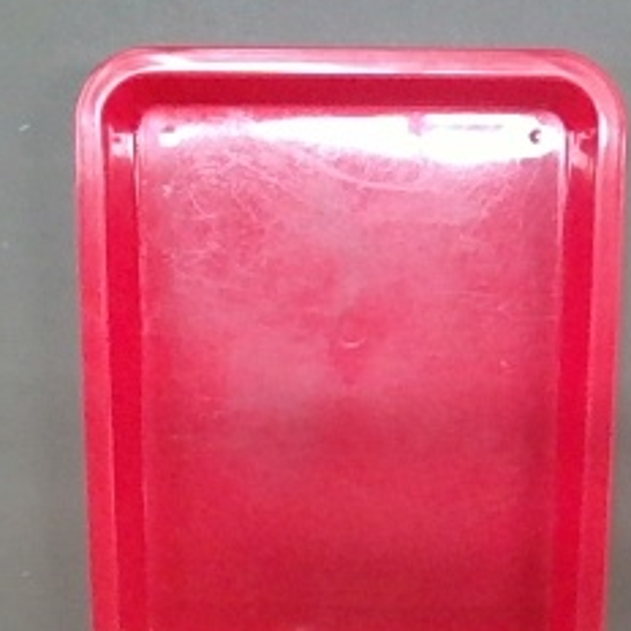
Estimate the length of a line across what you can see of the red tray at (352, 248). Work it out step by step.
Physical span ≈ 26.3 cm
Edge pixels: (85, 379), (613, 379)
Span in the image = 613 − 85 = 528 px
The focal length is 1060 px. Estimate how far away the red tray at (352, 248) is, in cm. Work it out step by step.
Depth = focal length × physical span ÷ span in the image = 1060 × 26.3 ÷ 528 = 52.8 cm
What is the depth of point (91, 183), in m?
0.508
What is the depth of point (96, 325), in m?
0.520
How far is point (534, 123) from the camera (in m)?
0.528
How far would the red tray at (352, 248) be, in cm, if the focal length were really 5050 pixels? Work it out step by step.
Depth = focal length × physical span ÷ span in the image = 5050 × 26.3 ÷ 528 = 251.5 cm
